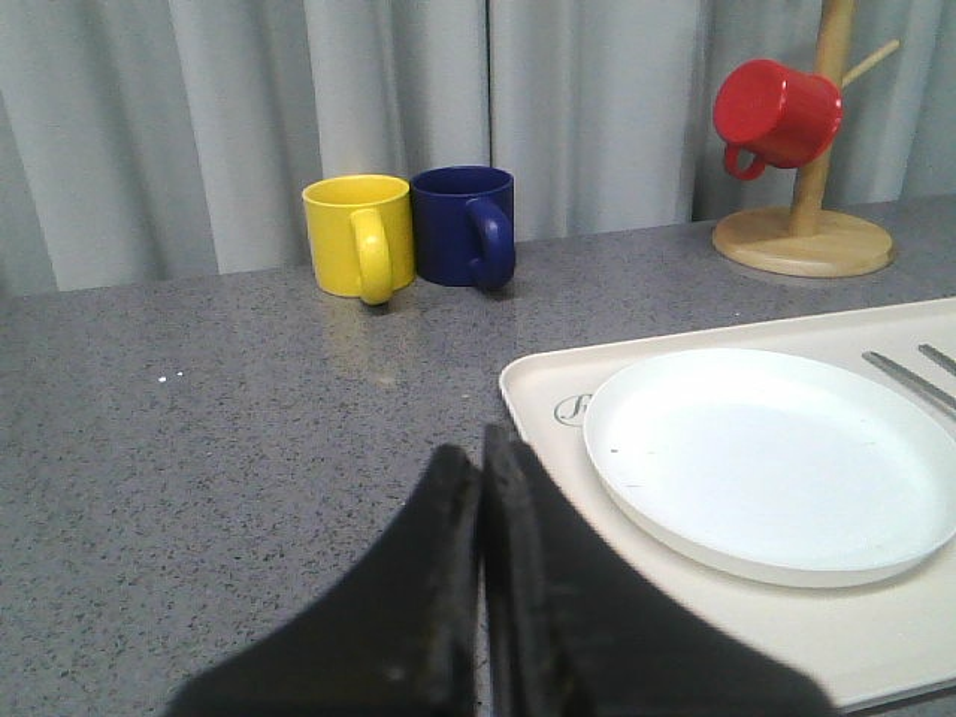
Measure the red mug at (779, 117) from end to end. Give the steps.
True size ≈ 8.8 cm
Opposite edges: (766, 58), (791, 167)
Apparent size = sqrt((791 - 766)^2 + (167 - 58)^2) = 112 px
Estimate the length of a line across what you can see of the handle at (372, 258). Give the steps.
True size ≈ 7.3 cm
Opposite edges: (366, 210), (378, 303)
Apparent size = sqrt((378 - 366)^2 + (303 - 210)^2) = 94 px
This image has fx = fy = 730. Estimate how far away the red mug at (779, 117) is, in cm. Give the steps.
Depth = focal length * true size / apparent size = 730 * 8.8 / 112 = 57.4 cm
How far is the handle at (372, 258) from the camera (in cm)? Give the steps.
Depth = focal length * true size / apparent size = 730 * 7.3 / 94 = 56.7 cm
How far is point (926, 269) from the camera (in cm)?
60.7
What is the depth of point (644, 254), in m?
0.668
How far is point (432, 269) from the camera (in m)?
0.626
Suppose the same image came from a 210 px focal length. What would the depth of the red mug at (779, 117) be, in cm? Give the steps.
Depth = focal length * true size / apparent size = 210 * 8.8 / 112 = 16.5 cm
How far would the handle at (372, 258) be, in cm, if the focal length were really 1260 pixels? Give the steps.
Depth = focal length * true size / apparent size = 1260 * 7.3 / 94 = 97.9 cm
